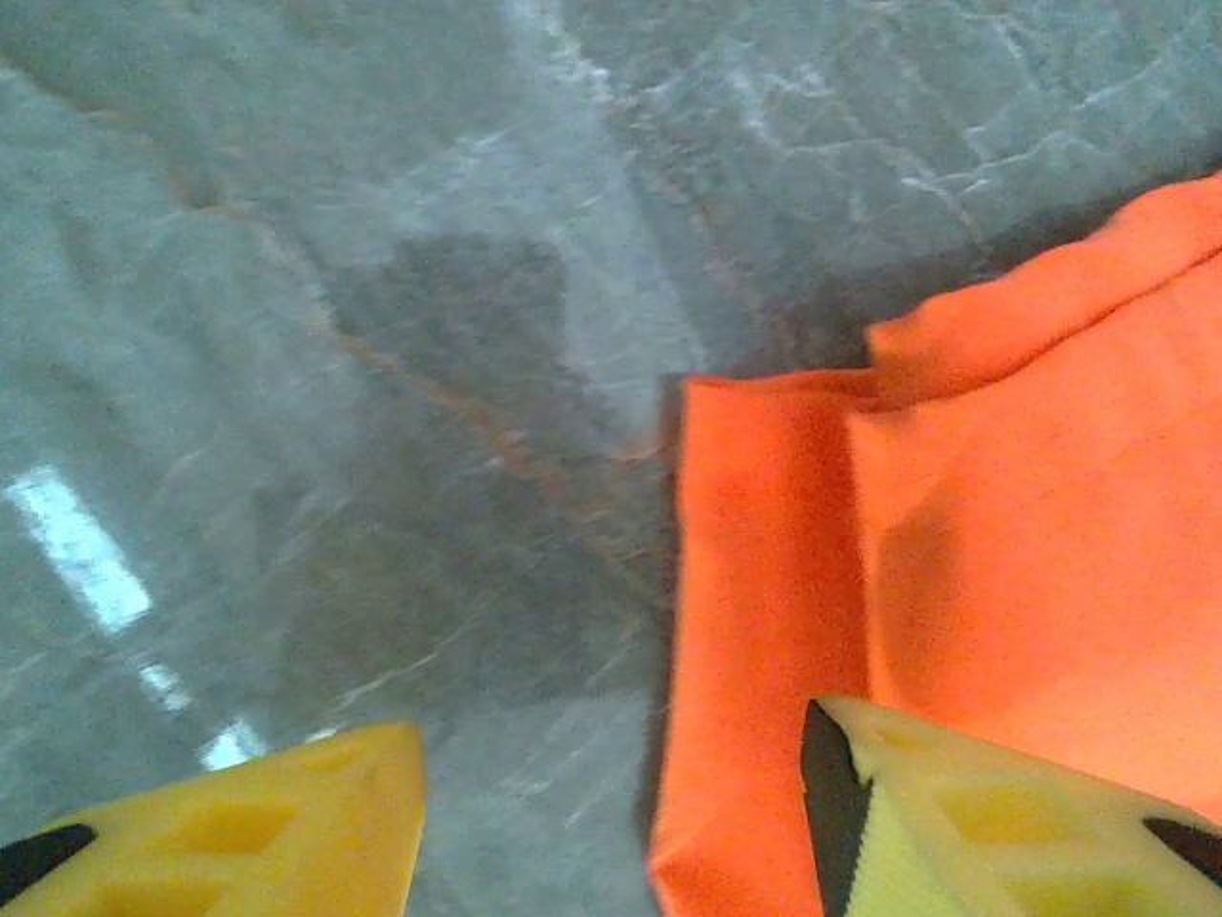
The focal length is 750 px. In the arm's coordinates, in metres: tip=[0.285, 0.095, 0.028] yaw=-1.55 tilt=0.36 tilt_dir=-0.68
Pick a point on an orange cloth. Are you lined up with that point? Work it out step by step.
Orange cloth: at (961, 533)
Going straight down, the gripper lands at: (581, 671)
Offset right in the image ≈ 0.057 m
Offset up in the image ≈ 0.019 m
Image right, in the arm's axes = (cos(yaw), sin(yaw)) = (cos(-1.55), sin(-1.55)) = (0.021, -1.000)
Image up, in the arm's axes = (-sin(yaw), cos(yaw)) = (1.000, 0.021)
Move = offset right × image right + offset up × image up = 0.057 × (0.021, -1.000) + 0.019 × (1.000, 0.021) = (0.020, -0.057) m
Target = tip + move = (0.285, 0.095) + (0.020, -0.057) = (0.305, 0.038) m
Distance to move = √(0.020² + (-0.057)²) = 0.060 m
Lined up (within 0.02 m)? 0.060 ≥ 0.02, so no
